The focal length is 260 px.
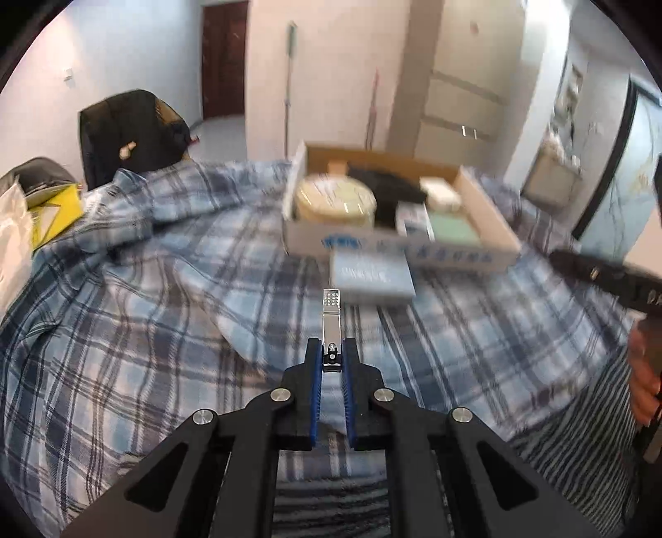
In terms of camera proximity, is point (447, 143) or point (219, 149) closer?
point (447, 143)

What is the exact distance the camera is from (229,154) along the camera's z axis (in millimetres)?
2155

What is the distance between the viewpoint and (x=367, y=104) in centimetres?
132.2

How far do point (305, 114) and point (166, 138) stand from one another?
0.838m

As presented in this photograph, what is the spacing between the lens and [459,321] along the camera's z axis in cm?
19.2

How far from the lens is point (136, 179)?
27.4 cm

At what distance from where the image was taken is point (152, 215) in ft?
0.680

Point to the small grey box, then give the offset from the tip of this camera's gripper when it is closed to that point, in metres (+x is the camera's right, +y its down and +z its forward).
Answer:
(372, 275), offset (0.031, -0.038, 0.057)

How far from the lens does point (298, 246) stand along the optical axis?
21.0 centimetres

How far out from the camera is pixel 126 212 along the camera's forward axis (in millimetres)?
185

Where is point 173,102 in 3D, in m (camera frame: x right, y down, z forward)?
(-1.968, -2.210, 2.131)

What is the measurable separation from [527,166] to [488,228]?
1715mm

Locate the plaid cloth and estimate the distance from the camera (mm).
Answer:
(166, 315), 164 mm

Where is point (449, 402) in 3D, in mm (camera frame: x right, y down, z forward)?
(81, 83, 145)

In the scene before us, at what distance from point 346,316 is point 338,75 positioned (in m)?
1.593

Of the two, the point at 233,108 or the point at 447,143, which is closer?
the point at 447,143

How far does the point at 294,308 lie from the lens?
0.187 m

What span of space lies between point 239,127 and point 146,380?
3.607 meters

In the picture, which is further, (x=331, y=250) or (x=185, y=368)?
(x=331, y=250)

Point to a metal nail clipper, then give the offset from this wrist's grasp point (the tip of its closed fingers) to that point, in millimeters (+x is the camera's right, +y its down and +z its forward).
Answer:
(331, 319), offset (1, -13, 6)
